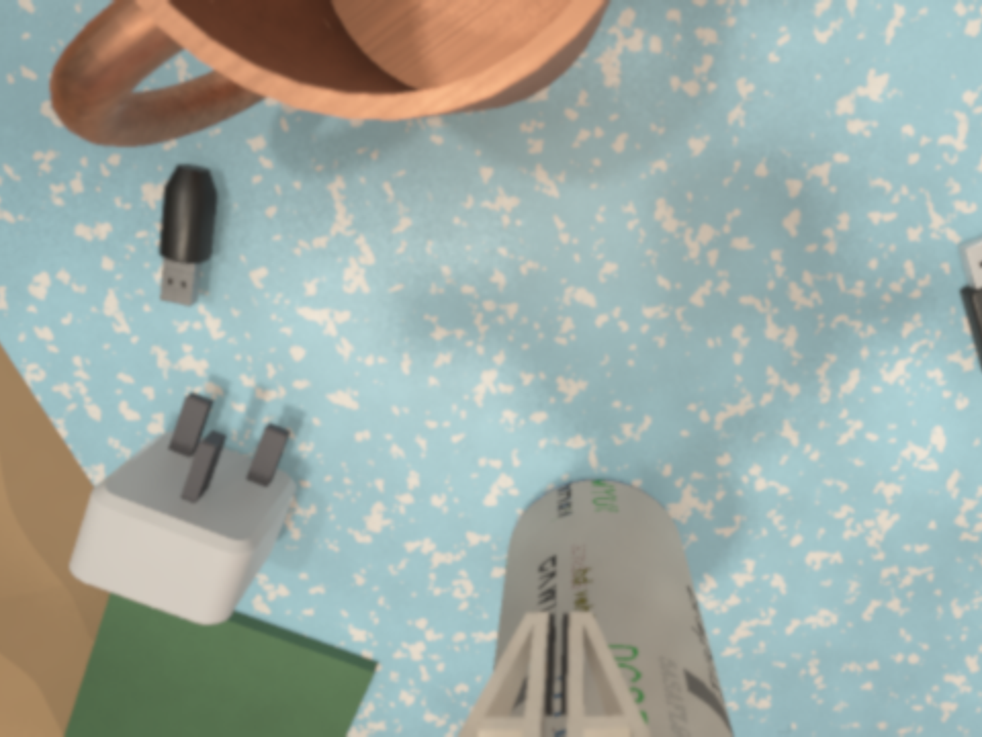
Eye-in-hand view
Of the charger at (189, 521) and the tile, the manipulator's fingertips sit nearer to the charger.
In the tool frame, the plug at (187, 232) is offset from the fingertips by 96mm to the left, 47mm up and 94mm forward.
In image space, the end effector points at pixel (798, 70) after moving up.
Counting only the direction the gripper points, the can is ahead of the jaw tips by 45mm.
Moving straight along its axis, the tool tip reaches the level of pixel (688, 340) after 109mm.
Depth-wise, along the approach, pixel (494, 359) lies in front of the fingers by 108mm.
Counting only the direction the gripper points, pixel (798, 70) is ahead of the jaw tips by 111mm.
